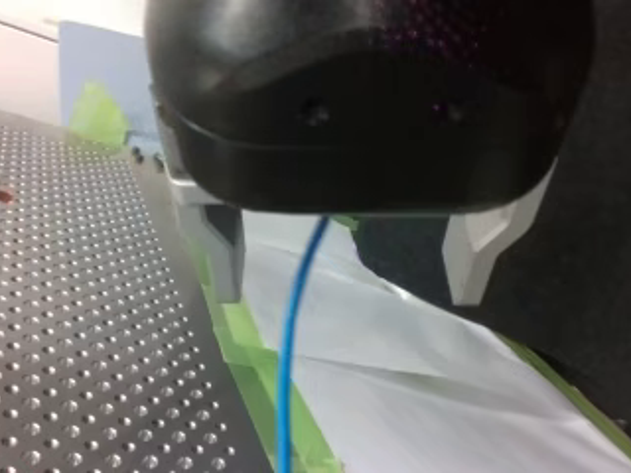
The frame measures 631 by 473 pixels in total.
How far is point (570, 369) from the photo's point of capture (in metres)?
0.75

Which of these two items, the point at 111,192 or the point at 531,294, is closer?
the point at 111,192

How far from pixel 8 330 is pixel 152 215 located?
0.28m

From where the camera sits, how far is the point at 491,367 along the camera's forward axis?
667mm

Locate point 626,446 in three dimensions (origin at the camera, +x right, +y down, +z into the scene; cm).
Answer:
(32.0, 21.7, 62.0)

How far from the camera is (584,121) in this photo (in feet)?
2.33

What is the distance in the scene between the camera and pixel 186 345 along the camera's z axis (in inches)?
17.12

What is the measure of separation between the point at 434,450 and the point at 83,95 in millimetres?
658

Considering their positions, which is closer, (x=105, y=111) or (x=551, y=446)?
(x=551, y=446)

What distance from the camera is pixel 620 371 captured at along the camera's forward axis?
0.70 m

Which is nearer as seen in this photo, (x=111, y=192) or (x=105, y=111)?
(x=111, y=192)

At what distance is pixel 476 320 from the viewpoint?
0.79 meters

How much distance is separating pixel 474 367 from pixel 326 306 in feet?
0.57

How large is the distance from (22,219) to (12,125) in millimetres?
260

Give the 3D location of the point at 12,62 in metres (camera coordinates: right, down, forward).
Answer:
(-0.553, -0.319, 1.101)

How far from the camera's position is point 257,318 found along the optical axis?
52.4 centimetres

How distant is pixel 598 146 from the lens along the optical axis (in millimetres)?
702

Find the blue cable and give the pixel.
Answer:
(288, 345)
